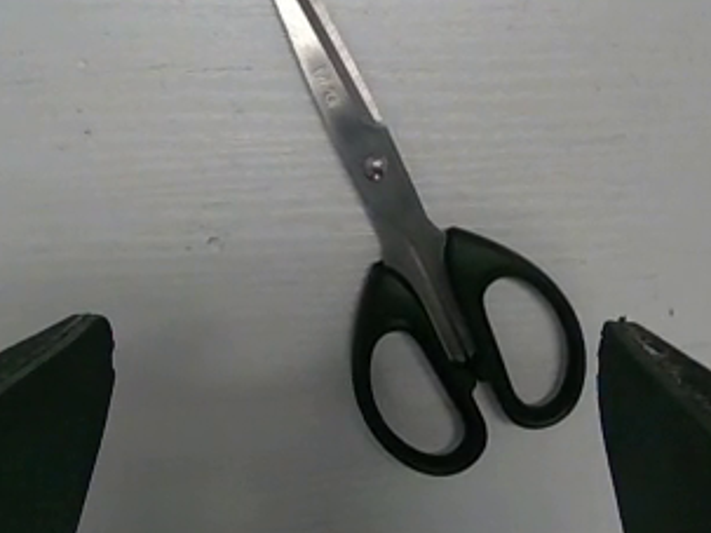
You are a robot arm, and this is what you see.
**Camera-to-point at (x=702, y=294) range in centimeters?**
Roughly 26.2cm

**From the camera, how far is the point at (x=231, y=315) in centimeters?**
Roughly 25.0cm

**From the camera's point of view, is the point at (x=5, y=226) more than 11cm away?**
Yes

**Pick the nearer of the point at (x=505, y=111) and the point at (x=80, y=400).**
The point at (x=80, y=400)

**how about the point at (x=36, y=482), is it farther than 20cm from the camera**
No

**Taking 50cm as the threshold, is the point at (x=393, y=81) beyond it from the camera?**
No

